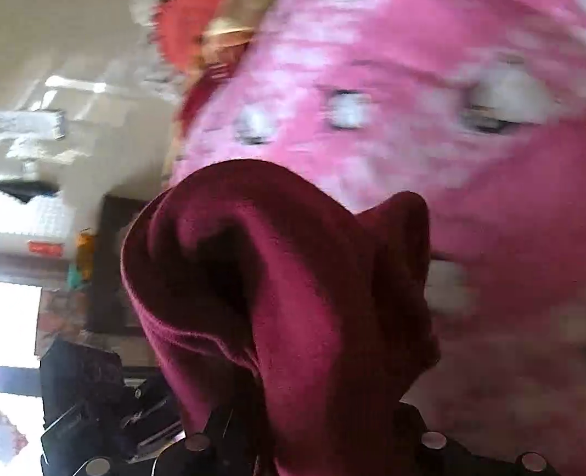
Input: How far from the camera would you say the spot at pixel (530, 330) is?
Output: Approx. 10.8 centimetres
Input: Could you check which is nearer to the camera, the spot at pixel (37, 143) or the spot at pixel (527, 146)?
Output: The spot at pixel (527, 146)
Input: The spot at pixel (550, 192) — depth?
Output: Approx. 11.2 centimetres
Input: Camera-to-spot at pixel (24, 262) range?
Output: Approx. 192.2 centimetres
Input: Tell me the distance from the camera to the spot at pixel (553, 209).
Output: Approx. 11.0 centimetres
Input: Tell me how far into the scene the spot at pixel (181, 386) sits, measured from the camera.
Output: Approx. 10.1 centimetres
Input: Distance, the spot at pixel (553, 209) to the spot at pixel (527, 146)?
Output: Approx. 3.3 centimetres
